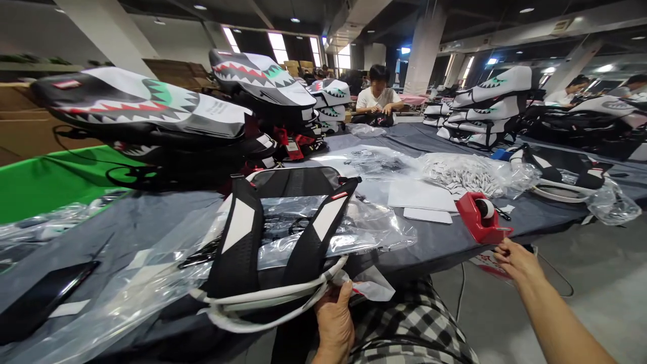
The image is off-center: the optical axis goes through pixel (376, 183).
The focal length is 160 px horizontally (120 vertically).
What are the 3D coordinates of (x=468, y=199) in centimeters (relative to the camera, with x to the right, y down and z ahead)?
(32.2, 7.5, 55.5)

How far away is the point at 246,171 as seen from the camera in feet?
2.04

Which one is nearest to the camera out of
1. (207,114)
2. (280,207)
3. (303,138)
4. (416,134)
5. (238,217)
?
(238,217)

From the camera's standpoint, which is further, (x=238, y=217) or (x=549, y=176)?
(x=549, y=176)

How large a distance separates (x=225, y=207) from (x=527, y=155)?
4.470 feet

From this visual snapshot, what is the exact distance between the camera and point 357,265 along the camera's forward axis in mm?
405

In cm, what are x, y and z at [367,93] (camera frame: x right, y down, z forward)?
(-9.7, -125.2, 166.8)

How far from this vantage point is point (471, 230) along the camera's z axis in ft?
1.66

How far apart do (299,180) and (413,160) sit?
26.24 inches

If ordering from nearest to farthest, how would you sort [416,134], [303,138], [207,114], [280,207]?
[280,207] < [207,114] < [303,138] < [416,134]

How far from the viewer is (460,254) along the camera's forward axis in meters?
0.47

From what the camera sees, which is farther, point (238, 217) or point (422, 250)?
point (422, 250)

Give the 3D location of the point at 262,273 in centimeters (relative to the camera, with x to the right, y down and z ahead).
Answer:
(-20.5, 21.6, 28.5)

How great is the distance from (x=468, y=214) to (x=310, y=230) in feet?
1.63

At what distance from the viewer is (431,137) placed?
1372mm

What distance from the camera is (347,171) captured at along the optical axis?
801mm

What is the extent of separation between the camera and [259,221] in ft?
1.22

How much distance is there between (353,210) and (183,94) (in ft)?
2.90

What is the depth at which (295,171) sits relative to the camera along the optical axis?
56.5 cm

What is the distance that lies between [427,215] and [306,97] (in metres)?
0.98

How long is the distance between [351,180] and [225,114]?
2.199ft

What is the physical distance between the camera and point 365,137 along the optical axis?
51.51 inches

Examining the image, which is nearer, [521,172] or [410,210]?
[410,210]
